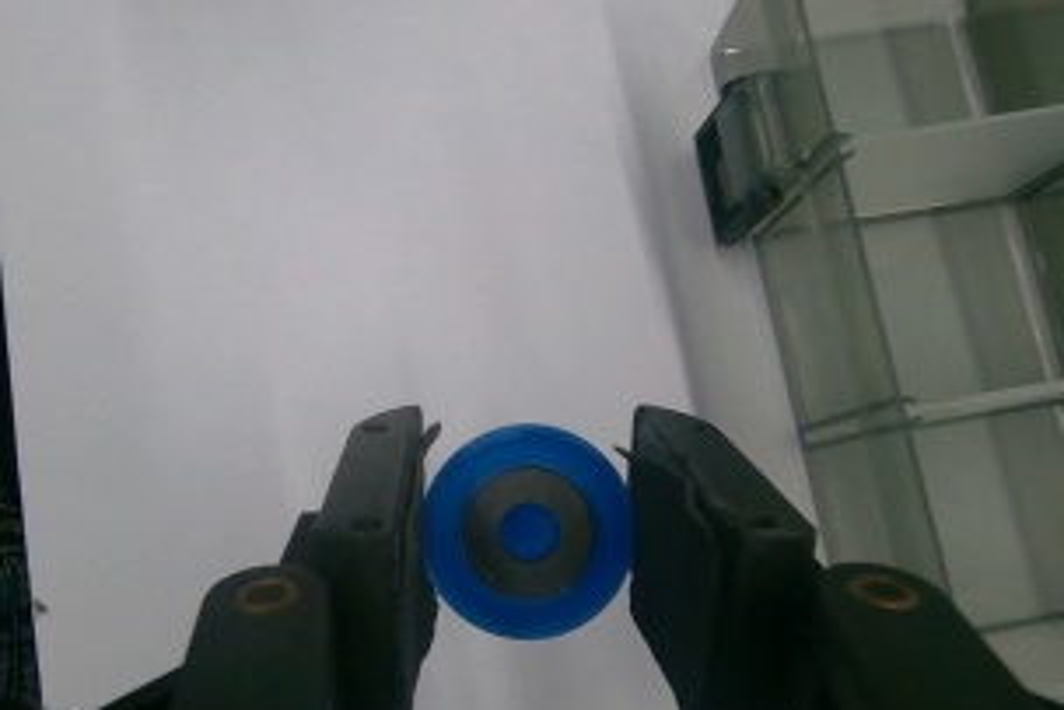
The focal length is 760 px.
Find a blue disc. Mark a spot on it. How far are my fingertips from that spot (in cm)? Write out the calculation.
Where the fingertips would meet: pixel (521, 463), depth ≈ 11.2 cm
Blue disc: pixel (526, 498), depth ≈ 8.9 cm
Forward = object depth − fingertip depth = 8.9 − 11.2 = -2.3 cm
Right of the fingertips ≈ -0.1 cm
Down from the fingertips ≈ 0.3 cm
Total distance = √(forward² + right² + down²) = √((-2.3)² + (-0.1)² + 0.3²) = 2.3 cm
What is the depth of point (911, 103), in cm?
18.1
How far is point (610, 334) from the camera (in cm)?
17.1
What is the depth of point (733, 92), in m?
0.150
